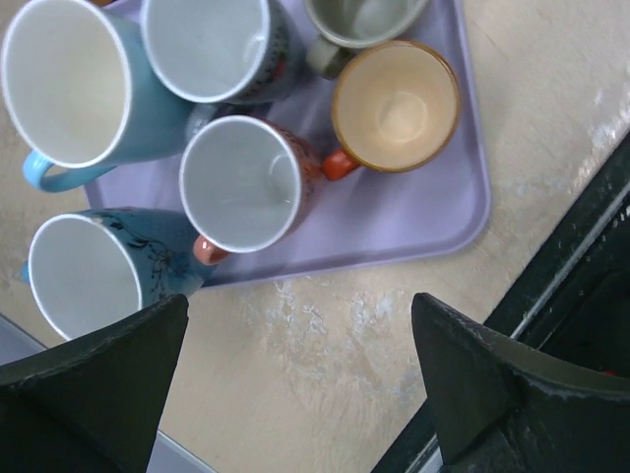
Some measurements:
Which of the grey-green cup at pixel (364, 18) or the large light-blue cup at pixel (64, 84) could be slid right, as the camera sees it, without getting any closer to the other?
the grey-green cup
An arrow drawn on the photo from the large light-blue cup at pixel (64, 84) to the copper-orange cup at pixel (396, 103) points which way horizontally, left or right?
right
Someone directly behind the camera, looking where it looks, wants to face the lavender tray at pixel (413, 212). Should they turn right or left?
right
Someone who gets it wrong says the copper-orange cup at pixel (396, 103) is on which side of the gripper in the camera view, right or left?
left
Starting your eye at the pink cup at pixel (241, 182) in the image and moving it to the patterned blue cup at pixel (84, 276), does your gaze move left or right?
left
